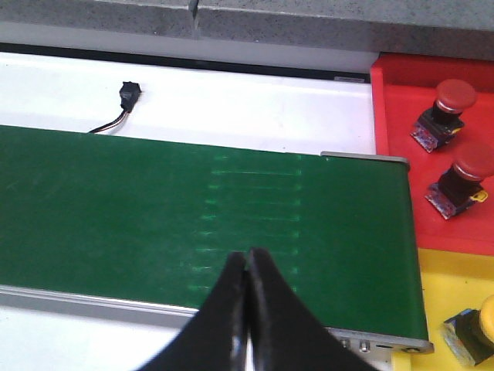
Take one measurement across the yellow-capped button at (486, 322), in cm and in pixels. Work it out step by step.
Actual span ~ 2.5 cm
Opposite edges: (486, 299), (486, 337)
Span in pixels = 337 - 299 = 38 px
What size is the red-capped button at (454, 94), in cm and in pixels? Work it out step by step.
Actual span ~ 3.5 cm
Opposite edges: (437, 94), (475, 94)
Span in pixels = 475 - 437 = 38 px
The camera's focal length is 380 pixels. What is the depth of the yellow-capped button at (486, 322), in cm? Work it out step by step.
Distance = focal length * actual span / span in pixels = 380 * 2.5 / 38 = 25.0 cm
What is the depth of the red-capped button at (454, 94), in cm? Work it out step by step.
Distance = focal length * actual span / span in pixels = 380 * 3.5 / 38 = 35.0 cm
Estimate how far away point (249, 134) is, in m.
0.448
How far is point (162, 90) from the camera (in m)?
0.489
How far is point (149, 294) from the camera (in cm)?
27.8
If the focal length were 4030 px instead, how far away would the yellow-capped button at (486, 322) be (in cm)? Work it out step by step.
Distance = focal length * actual span / span in pixels = 4030 * 2.5 / 38 = 265.1 cm
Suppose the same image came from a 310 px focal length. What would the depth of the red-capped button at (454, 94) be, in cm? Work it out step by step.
Distance = focal length * actual span / span in pixels = 310 * 3.5 / 38 = 28.6 cm
